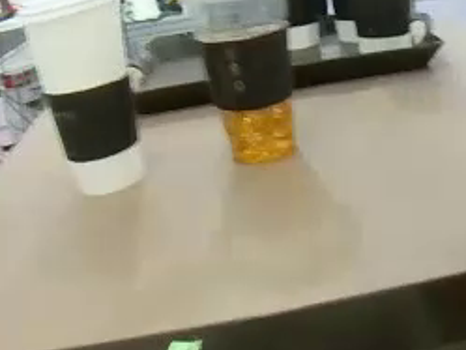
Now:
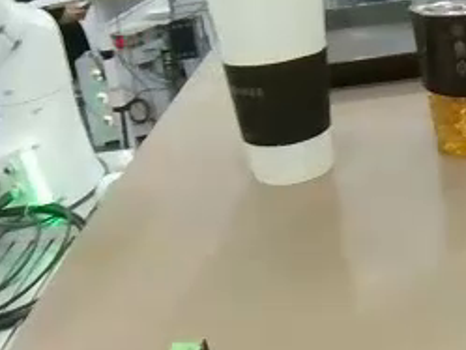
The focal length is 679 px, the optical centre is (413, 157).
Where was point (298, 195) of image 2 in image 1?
[111, 202]
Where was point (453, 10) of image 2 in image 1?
[225, 37]
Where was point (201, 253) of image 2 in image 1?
[27, 251]
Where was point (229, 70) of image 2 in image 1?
[50, 98]
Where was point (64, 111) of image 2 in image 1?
out of view
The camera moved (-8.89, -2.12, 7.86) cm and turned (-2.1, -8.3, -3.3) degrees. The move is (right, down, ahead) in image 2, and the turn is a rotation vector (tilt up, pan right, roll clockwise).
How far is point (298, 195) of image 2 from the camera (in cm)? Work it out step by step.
Same point in image 1: (111, 202)
Lens distortion: too large to triangulate
Depth by eye: about 45.8 cm
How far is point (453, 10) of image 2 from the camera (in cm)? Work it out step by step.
Same point in image 1: (225, 37)
Lens distortion: too large to triangulate
Depth by eye: about 43.6 cm
